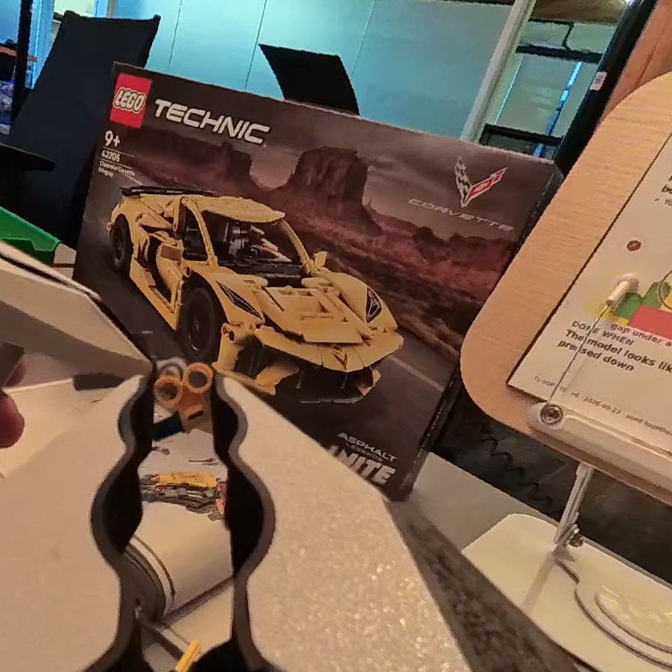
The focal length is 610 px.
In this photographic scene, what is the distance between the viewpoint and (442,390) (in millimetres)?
475

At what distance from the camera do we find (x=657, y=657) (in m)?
0.41

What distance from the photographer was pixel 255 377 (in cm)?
53.0

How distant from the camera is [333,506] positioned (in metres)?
0.09

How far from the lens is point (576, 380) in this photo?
40.2 centimetres

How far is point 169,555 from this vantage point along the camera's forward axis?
0.29 meters

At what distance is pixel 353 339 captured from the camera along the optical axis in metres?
0.50

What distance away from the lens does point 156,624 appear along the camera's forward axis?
28.1 cm
